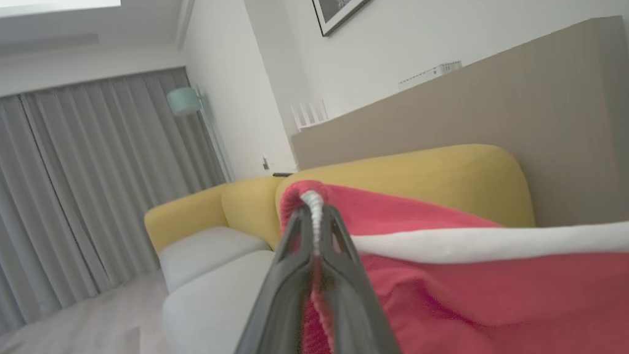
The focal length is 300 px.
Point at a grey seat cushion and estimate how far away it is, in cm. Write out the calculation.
Location: (194, 258)
Edge pixels: (162, 272), (248, 234)
Span in the image = √((248 − 162)² + (272 − 234)²) = 94 px
Real span ≈ 56.6 cm
Depth = focal length × real span / span in the image = 300 × 56.6 / 94 = 180.6 cm
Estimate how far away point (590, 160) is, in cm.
70.1
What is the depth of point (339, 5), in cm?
149.5
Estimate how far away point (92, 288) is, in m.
2.896
